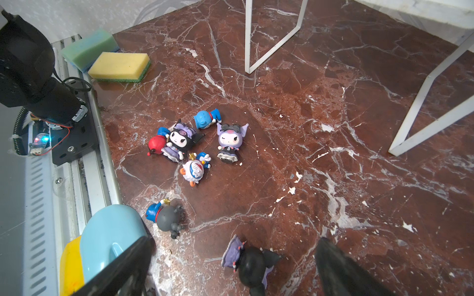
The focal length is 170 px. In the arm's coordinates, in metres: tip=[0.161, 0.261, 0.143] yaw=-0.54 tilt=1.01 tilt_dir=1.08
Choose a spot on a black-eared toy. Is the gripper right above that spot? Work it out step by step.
Black-eared toy: pixel (252, 264)
Going straight down, the gripper lands at: (237, 249)
Offset right in the picture: about 0.016 m
Offset up in the picture: about -0.013 m
Picture right, in the arm's axes = (cos(yaw), sin(yaw)) = (cos(-0.54), sin(-0.54)) = (0.858, -0.514)
Picture up, in the arm's axes = (-sin(yaw), cos(yaw)) = (0.514, 0.858)
Move = offset right * picture right + offset up * picture up = 0.016 * (0.858, -0.514) + (-0.013) * (0.514, 0.858) = (0.007, -0.019) m
Goal = tip + move = (0.161, 0.261) + (0.007, -0.019) = (0.168, 0.242) m
Length of the move = sqrt(0.007^2 + (-0.019)^2) = 0.02025 m
Lined up (within 0.02 m)? 0.02025 >= 0.02, so no
